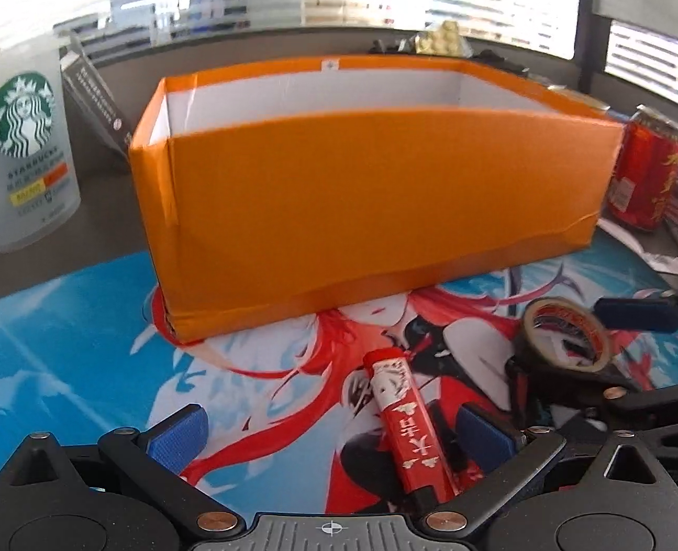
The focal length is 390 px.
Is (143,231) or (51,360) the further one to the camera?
(143,231)

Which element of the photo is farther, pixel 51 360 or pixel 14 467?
pixel 51 360

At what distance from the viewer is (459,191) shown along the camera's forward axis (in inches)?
7.21

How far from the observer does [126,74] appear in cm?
37.4

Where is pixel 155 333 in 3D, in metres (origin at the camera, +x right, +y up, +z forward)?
(-0.100, -0.030, 0.194)

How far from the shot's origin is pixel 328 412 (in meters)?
0.159

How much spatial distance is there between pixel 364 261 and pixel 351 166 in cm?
5.1

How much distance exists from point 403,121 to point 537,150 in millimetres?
84

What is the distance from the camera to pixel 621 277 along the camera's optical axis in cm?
24.0

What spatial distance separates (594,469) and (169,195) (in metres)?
0.162

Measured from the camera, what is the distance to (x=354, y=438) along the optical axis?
0.150 meters

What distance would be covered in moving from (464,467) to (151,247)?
0.517ft

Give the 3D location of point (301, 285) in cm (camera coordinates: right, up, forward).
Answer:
(-1.8, -0.5, 18.7)

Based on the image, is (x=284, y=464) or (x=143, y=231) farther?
(x=143, y=231)

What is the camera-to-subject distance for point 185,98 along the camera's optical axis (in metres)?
0.282

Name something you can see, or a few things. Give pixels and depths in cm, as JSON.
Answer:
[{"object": "red rectangular lighter", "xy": [406, 432], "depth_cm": 14.0}]

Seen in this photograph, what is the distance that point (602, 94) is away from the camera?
1.701ft

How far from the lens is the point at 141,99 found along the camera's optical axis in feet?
1.300
